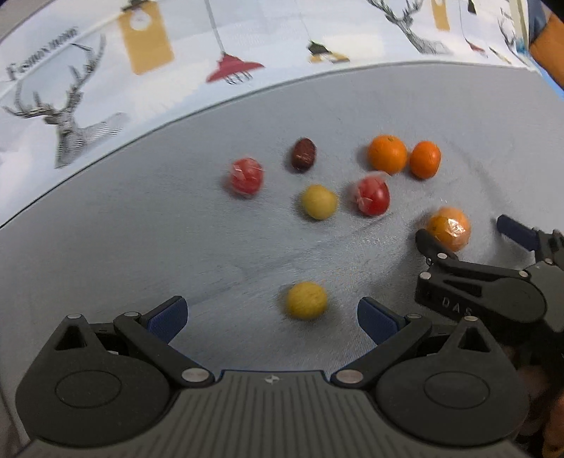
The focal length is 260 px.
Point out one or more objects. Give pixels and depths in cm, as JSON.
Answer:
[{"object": "small round yellow fruit", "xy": [306, 300], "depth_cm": 16.3}]

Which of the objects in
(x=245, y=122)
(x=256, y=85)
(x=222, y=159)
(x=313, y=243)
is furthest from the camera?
(x=256, y=85)

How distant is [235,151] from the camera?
0.788 ft

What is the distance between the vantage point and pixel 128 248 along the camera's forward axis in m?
0.201

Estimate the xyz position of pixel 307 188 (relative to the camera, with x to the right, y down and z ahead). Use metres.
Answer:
(0.025, -0.036, 0.200)

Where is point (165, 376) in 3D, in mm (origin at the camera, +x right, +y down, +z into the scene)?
(-30, 39, 60)

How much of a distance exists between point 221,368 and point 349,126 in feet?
0.822

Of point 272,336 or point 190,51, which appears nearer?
point 272,336

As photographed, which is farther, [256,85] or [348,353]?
[256,85]

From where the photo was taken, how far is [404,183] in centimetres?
21.6

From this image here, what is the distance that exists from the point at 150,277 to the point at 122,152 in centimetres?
16.2

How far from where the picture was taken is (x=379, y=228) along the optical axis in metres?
0.198

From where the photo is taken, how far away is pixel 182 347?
0.166m

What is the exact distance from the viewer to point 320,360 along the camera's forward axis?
159 millimetres

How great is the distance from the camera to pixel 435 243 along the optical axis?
0.168 meters

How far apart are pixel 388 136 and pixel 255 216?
0.462 ft

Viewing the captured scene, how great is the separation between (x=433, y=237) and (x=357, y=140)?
0.404ft

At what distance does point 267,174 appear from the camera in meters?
0.227
